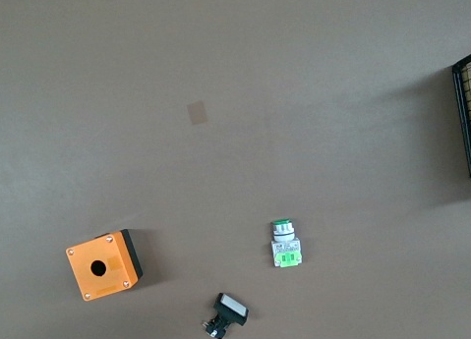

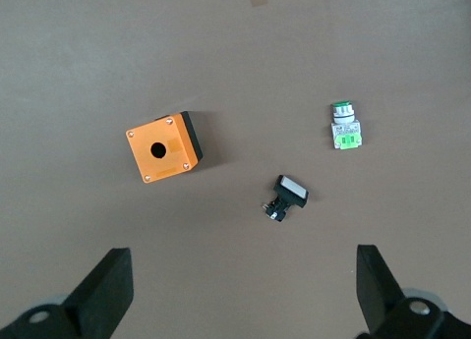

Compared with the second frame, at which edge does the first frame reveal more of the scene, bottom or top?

top

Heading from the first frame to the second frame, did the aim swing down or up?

down

